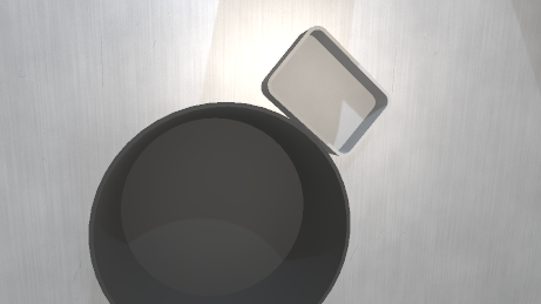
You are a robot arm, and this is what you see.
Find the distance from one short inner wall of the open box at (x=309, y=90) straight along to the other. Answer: 62 millimeters
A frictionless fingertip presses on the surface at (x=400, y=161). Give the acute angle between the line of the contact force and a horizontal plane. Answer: 90°
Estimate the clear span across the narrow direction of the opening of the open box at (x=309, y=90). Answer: 43 millimeters
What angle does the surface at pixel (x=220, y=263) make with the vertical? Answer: 90°
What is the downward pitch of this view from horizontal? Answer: 75°
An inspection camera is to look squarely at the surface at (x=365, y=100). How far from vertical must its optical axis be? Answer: 1°
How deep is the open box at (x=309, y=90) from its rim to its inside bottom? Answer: 15 millimeters
